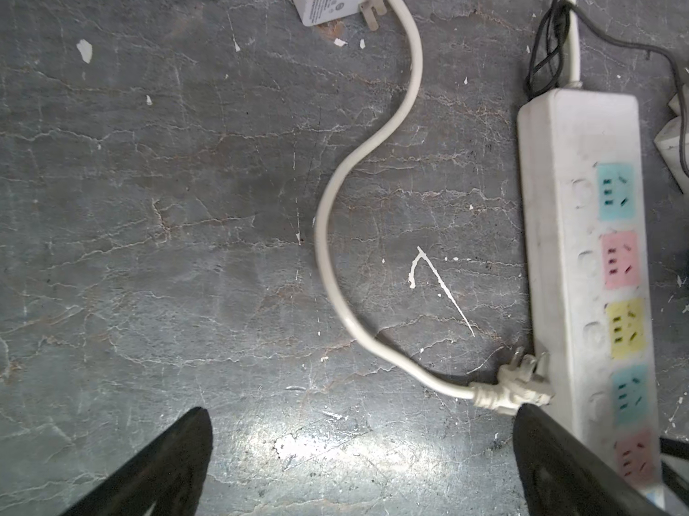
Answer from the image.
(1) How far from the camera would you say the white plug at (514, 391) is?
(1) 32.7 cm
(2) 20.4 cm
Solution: 2
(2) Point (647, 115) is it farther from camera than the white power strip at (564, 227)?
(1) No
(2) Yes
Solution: 2
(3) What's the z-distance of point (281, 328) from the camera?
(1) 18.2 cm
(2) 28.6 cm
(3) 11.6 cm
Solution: 1
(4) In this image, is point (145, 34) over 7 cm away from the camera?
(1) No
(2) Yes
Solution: 2
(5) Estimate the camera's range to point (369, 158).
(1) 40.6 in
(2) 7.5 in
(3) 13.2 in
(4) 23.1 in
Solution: 2
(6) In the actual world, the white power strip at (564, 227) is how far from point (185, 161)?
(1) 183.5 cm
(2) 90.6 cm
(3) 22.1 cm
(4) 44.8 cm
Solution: 3
